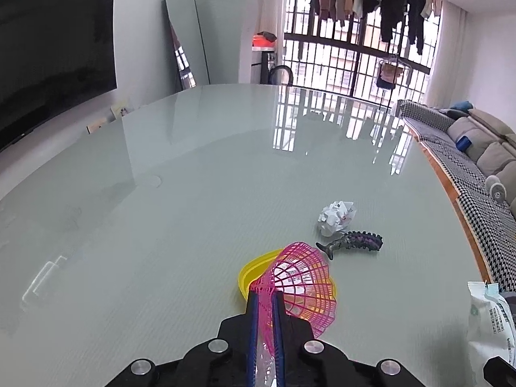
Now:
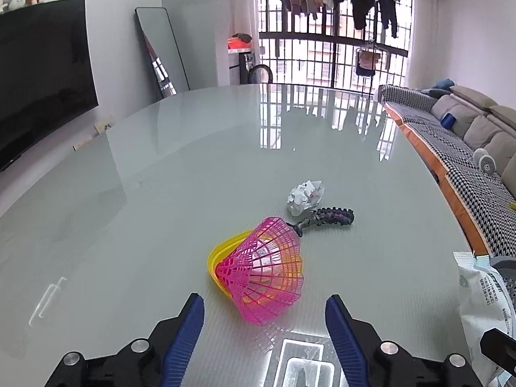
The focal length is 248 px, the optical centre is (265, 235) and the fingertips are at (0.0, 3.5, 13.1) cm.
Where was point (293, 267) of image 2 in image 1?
[324, 289]
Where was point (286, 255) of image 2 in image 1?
[316, 276]
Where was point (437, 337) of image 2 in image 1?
[442, 361]
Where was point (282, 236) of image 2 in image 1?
[312, 257]
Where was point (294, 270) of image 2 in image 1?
[325, 292]
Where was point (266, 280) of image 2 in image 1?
[300, 300]
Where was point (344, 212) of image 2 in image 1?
[373, 238]
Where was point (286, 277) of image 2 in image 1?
[318, 299]
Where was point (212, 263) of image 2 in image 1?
[243, 278]
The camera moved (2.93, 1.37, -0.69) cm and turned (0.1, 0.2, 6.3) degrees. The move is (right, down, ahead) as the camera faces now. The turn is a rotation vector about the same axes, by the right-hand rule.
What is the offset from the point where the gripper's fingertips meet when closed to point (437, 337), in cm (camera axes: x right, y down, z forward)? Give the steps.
In image 1: (442, 361)
Lens distortion: too large to triangulate
Estimated depth ≈ 16.0 cm
Right of the camera ≈ 14.6 cm
Down from the camera ≈ 8.7 cm
Offset = (right, down, depth) − fingertips = (14.6, 8.7, 16.0) − (0.0, 3.5, 13.1) = (14.6, 5.2, 2.9) cm
Between the fingers? no
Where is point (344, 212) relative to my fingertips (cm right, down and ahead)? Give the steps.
In image 1: (373, 238)
Lens distortion: too large to triangulate
Estimated depth ≈ 25.4 cm
Right of the camera ≈ 8.4 cm
Down from the camera ≈ -2.5 cm
Offset = (right, down, depth) − fingertips = (8.4, -2.5, 25.4) − (0.0, 3.5, 13.1) = (8.4, -6.0, 12.3) cm
Between the fingers? no
